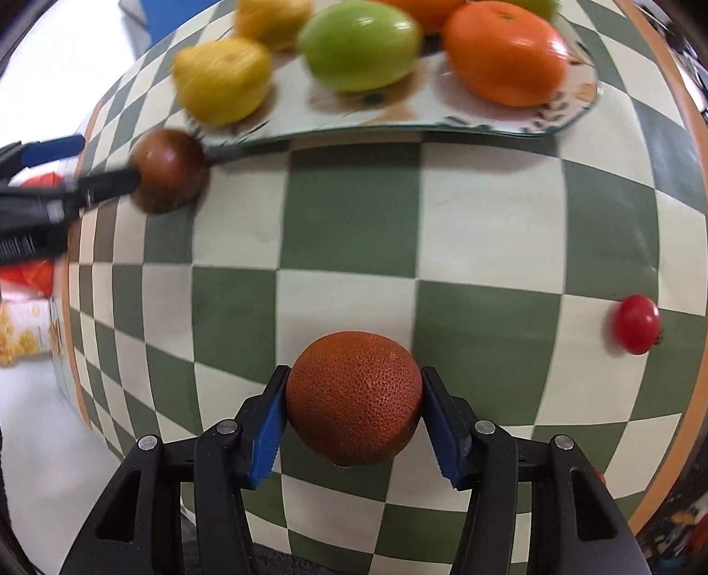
[INFO] pixel (536,204)/pixel (151,279) closer to camera: Pixel (536,204)
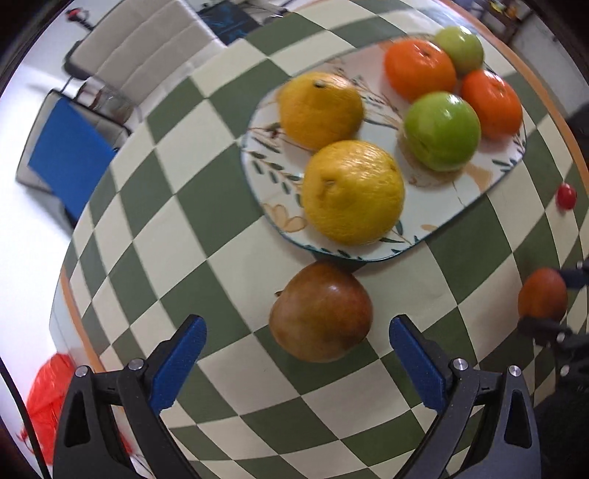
[INFO] pixel (165,316)/pixel (451,323) closer to camera: Pixel (451,323)
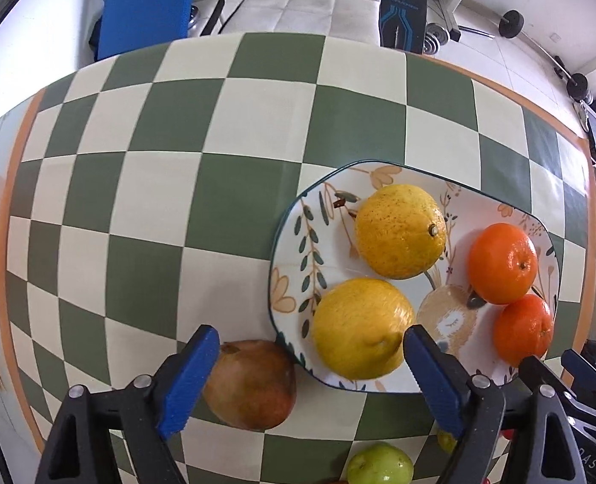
[INFO] pixel (152,250)/pixel (264,371) closer to camera: Pixel (264,371)
